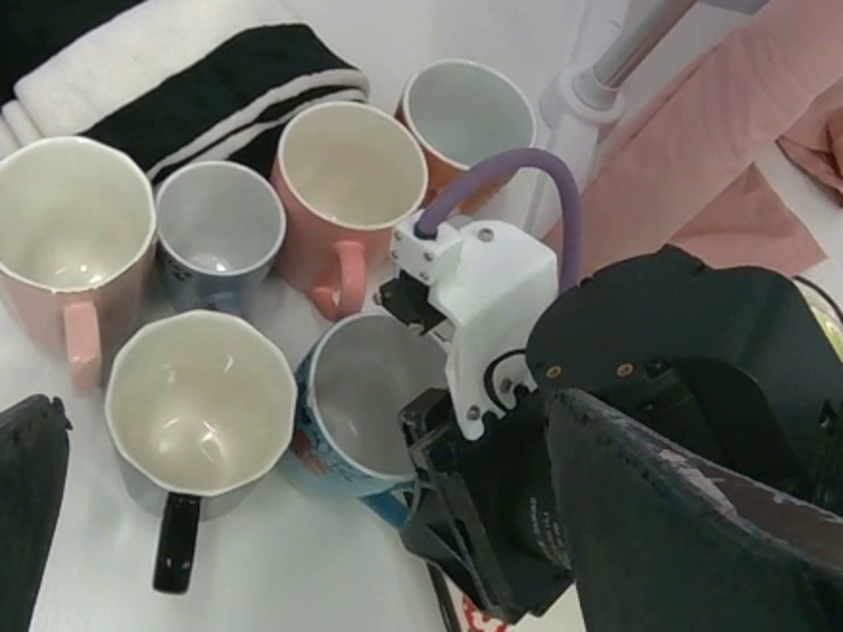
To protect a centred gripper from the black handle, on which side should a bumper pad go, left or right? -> left
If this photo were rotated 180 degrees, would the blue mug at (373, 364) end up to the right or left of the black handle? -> left
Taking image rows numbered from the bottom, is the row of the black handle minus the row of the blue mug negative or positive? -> negative
